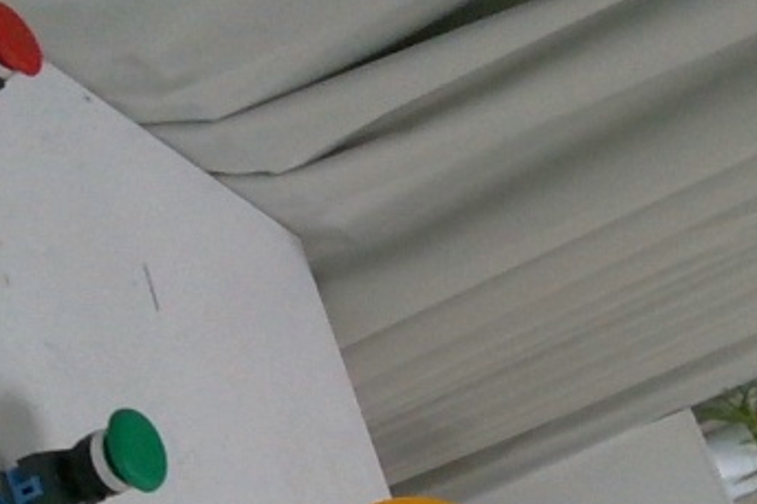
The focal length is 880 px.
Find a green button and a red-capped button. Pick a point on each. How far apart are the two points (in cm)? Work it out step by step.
Green button: pixel (133, 439), depth ~ 37.6 cm
Red-capped button: pixel (12, 40), depth ~ 41.8 cm
Difference in the image plane ~ 20.0 cm
Depth difference = 41.8 - 37.6 = 4.2 cm
Straight-line distance = sqrt(difference in the image plane**2 + depth difference**2) = sqrt(20.0**2 + 4.2**2) = 20.4 cm
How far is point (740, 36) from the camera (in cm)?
76.7
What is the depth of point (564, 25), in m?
0.701
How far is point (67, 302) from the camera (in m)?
0.506
